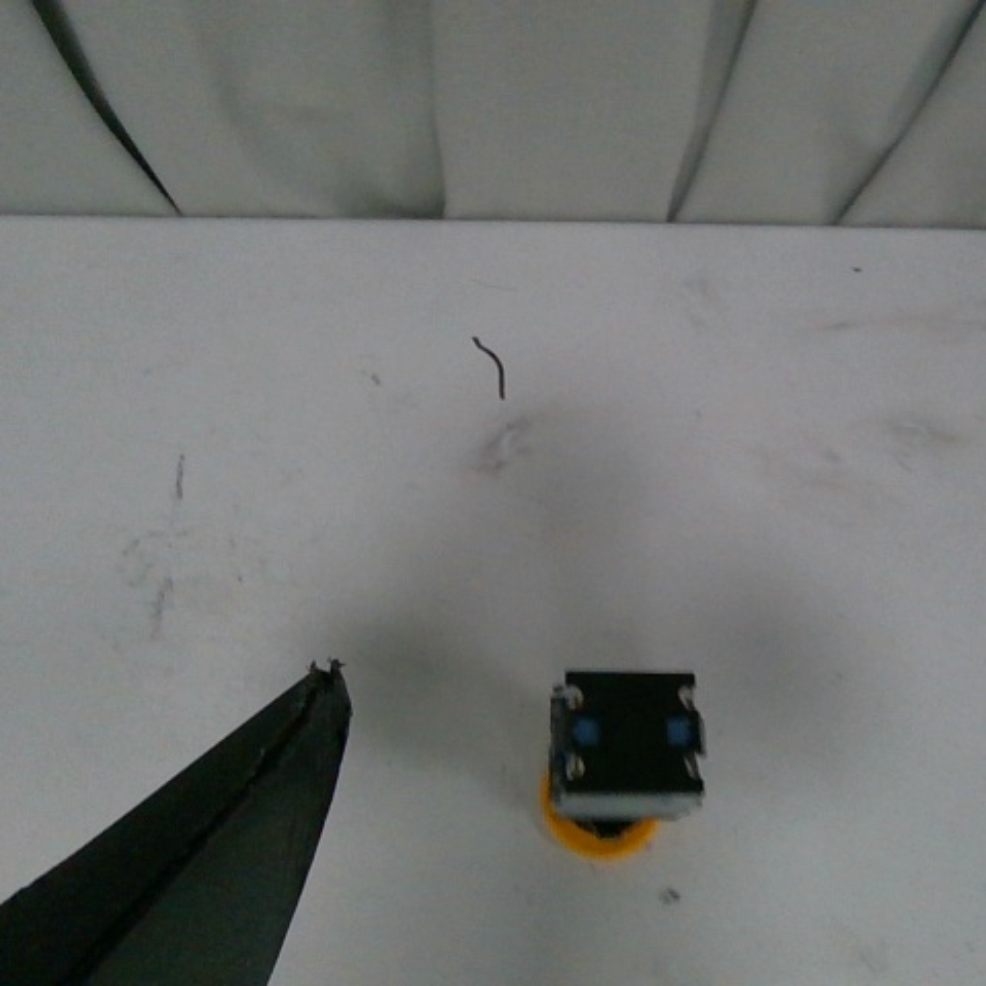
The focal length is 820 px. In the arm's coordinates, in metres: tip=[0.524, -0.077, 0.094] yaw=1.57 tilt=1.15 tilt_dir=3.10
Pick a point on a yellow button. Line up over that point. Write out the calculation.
Yellow button: at (629, 756)
Spot straight below the gripper: (566, 915)
Offset right in the picture ~ 0.008 m
Offset up in the picture ~ 0.021 m
Picture right, in the arm's axes = (cos(yaw), sin(yaw)) = (cos(1.57), sin(1.57)) = (0.001, 1.000)
Picture up, in the arm's axes = (-sin(yaw), cos(yaw)) = (-1.000, 0.001)
Move = offset right * picture right + offset up * picture up = 0.008 * (0.001, 1.000) + 0.021 * (-1.000, 0.001) = (-0.021, 0.008) m
Target = tip + move = (0.524, -0.077) + (-0.021, 0.008) = (0.503, -0.069) m
Distance to move = sqrt((-0.021)**2 + 0.008**2) = 0.022 m
Lined up before the move (within 0.02 m)? 0.022 >= 0.02, so no
